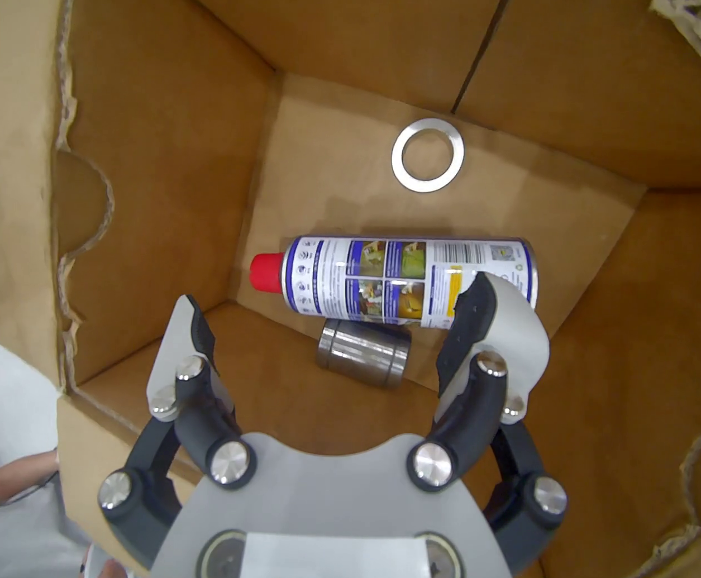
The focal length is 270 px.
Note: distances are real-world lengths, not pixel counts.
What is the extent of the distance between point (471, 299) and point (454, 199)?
0.133 m

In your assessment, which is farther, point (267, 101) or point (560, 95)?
point (267, 101)

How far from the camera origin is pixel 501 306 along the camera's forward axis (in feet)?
0.267

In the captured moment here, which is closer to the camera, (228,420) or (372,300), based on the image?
(228,420)

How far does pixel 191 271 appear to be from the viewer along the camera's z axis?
0.208 m

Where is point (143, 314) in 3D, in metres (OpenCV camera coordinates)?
(-0.144, 0.018, 0.177)

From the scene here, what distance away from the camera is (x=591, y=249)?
0.194m

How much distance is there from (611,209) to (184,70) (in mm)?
292

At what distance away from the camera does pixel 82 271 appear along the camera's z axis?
12.5 centimetres

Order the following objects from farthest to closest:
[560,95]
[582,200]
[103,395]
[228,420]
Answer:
[582,200] > [103,395] > [560,95] > [228,420]

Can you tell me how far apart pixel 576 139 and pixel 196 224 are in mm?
259

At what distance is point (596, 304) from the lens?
7.43 inches

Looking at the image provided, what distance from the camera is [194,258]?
20.4 cm

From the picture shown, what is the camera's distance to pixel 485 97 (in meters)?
0.140

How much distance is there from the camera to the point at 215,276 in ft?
0.792

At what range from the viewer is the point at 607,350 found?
0.164 metres

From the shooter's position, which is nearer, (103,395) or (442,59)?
(442,59)

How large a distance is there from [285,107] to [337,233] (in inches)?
4.40

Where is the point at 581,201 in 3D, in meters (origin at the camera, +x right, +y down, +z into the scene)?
(0.168, -0.063, 0.184)

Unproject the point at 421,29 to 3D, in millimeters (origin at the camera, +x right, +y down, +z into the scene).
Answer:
(29, -106, 99)

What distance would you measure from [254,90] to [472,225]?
0.197 m

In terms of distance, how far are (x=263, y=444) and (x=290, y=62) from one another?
0.762 feet

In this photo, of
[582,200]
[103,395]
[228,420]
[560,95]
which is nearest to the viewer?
[228,420]
